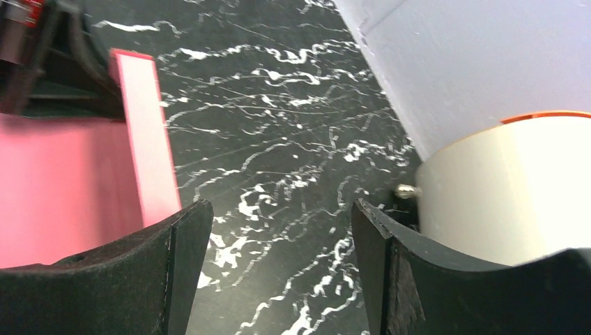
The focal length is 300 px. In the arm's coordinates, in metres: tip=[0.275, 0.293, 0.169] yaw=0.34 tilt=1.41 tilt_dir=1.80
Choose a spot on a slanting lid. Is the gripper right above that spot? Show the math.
Slanting lid: at (532, 115)
Spot straight below the gripper: (188, 263)
Gap right in the image ≈ 0.290 m
Gap up in the image ≈ 0.151 m
Image right, in the arm's axes = (cos(yaw), sin(yaw)) = (cos(0.34), sin(0.34)) = (0.943, 0.333)
Image up, in the arm's axes = (-sin(yaw), cos(yaw)) = (-0.333, 0.943)
Move = gap right * image right + gap up * image up = 0.290 * (0.943, 0.333) + 0.151 * (-0.333, 0.943) = (0.223, 0.239) m
Goal = tip + move = (0.275, 0.293) + (0.223, 0.239) = (0.498, 0.532) m
Distance to move = sqrt(0.223^2 + 0.239^2) = 0.327 m
Lined up (within 0.02 m)? 0.327 >= 0.02, so no
